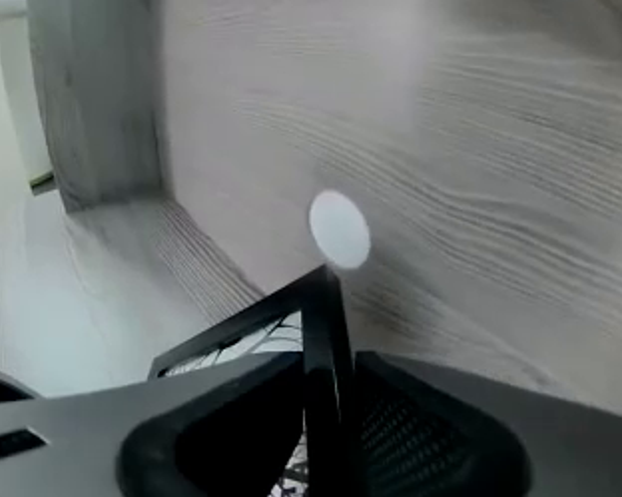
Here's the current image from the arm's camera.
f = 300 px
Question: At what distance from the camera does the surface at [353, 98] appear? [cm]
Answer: It's about 13.2 centimeters away.

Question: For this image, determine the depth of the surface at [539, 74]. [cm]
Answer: 7.4 centimeters, roughly.

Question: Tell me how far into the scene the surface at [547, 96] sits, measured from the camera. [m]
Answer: I'd estimate 0.075 meters.

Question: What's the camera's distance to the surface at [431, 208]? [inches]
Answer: Close to 5.0 inches.

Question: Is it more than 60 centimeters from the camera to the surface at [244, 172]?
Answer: no

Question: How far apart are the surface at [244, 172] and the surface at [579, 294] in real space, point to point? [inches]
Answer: My estimate is 8.8 inches.

